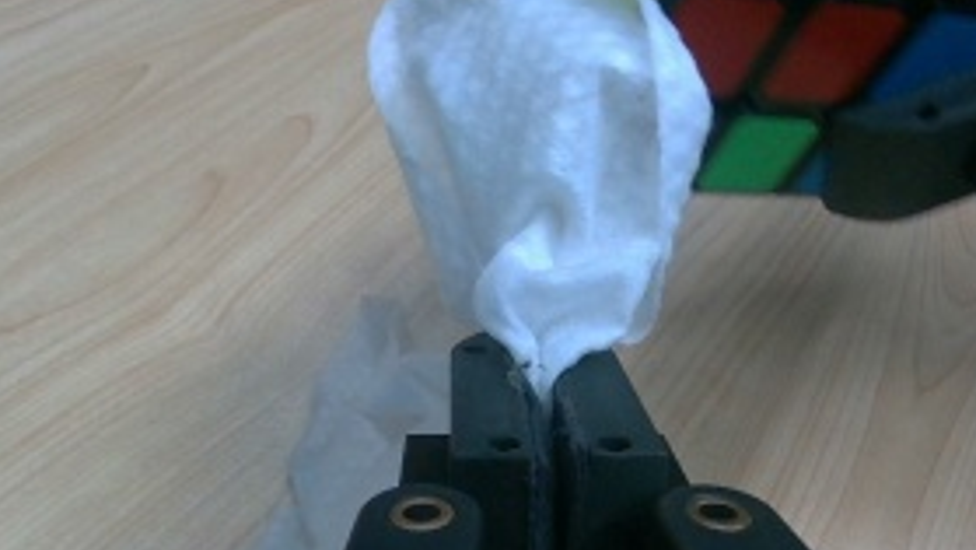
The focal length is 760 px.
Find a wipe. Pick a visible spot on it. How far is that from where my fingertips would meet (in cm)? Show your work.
Where the fingertips would meet: pixel (519, 419), depth ≈ 11.4 cm
Wipe: pixel (540, 96), depth ≈ 9.7 cm
Ahead = object depth - fingertip depth = 9.7 - 11.4 = -1.7 cm
Right of the fingertips ≈ 0.1 cm
Down from the fingertips ≈ -4.2 cm
Distance = sqrt(ahead^2 + right^2 + down^2) = sqrt((-1.7)^2 + 0.1^2 + (-4.2)^2) = 4.5 cm
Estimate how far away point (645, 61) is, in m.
0.093
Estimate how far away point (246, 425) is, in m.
0.198
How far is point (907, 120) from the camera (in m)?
0.106
